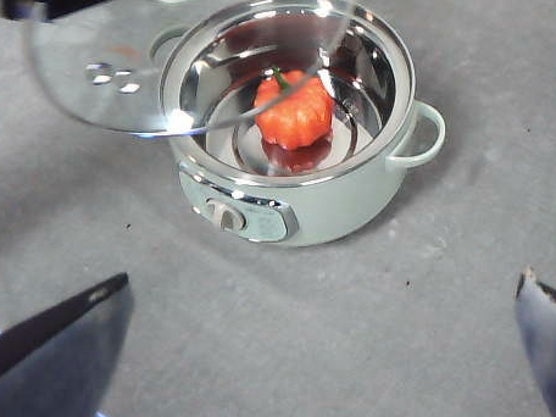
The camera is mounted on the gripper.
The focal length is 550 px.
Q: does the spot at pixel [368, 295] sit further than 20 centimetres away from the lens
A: Yes
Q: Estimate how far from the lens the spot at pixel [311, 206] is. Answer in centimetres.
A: 47.6 centimetres
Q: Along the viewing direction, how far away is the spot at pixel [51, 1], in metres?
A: 0.375 metres
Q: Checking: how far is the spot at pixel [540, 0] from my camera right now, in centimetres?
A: 70.6 centimetres
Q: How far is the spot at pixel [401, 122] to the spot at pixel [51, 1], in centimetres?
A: 28.2 centimetres
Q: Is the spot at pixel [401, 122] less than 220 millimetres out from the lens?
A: No
